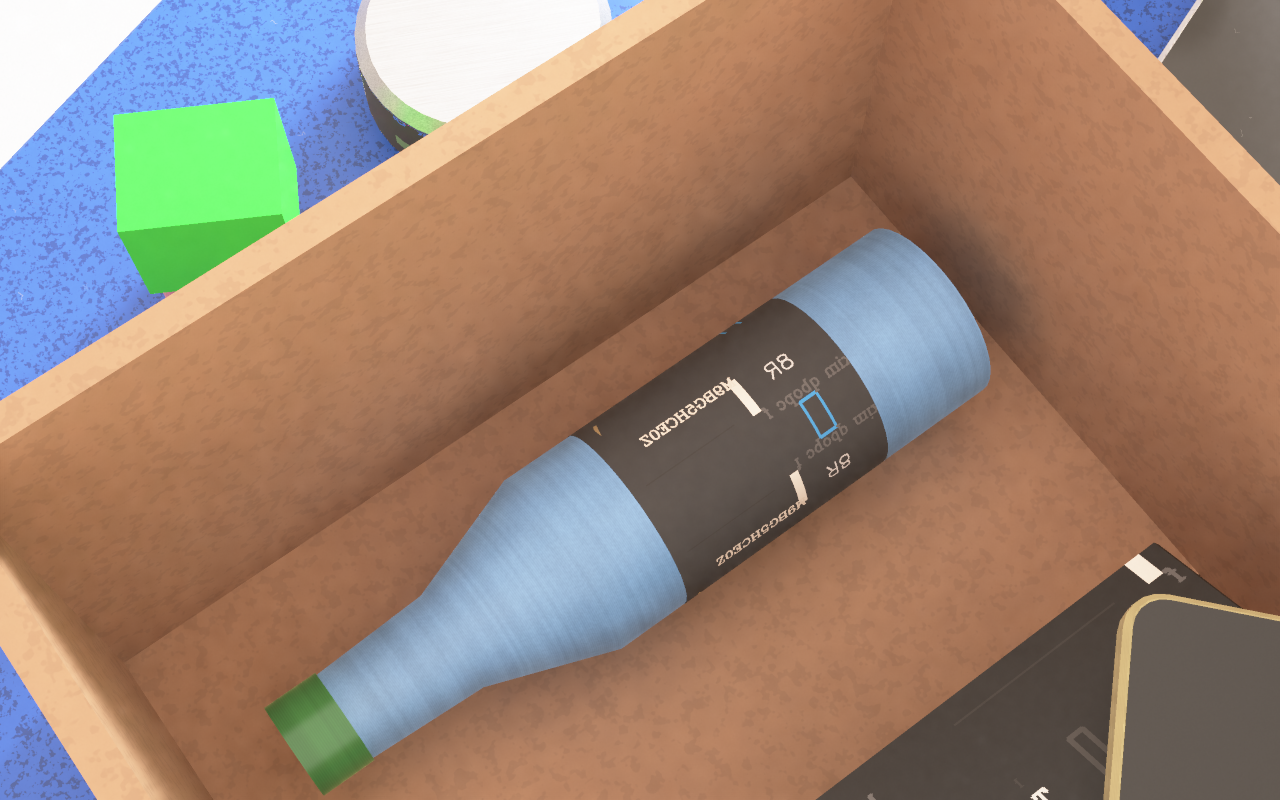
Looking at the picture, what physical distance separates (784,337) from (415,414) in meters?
0.111

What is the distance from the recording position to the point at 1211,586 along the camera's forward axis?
495mm

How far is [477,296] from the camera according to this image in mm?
531

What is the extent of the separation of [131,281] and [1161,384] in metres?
0.329

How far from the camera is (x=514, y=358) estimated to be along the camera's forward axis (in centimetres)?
58.5

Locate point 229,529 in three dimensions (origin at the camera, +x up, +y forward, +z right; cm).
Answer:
(-3.7, 55.1, -11.8)

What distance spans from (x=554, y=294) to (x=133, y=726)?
6.89 inches

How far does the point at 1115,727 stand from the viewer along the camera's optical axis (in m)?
0.453

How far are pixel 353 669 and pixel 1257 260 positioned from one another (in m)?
0.264

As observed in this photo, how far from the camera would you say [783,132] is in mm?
577

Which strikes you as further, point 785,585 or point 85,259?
point 85,259

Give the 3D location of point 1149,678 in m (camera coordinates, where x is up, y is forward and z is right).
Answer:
(-0.066, 0.457, 0.121)

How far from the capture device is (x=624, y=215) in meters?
0.550

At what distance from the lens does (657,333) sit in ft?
2.047

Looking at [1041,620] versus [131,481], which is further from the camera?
[1041,620]

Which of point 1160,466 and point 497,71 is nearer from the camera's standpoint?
point 1160,466

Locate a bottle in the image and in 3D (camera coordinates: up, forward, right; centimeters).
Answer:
(659, 497), at (-2.7, 54.1, 0.5)

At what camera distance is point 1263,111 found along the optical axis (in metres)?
0.651
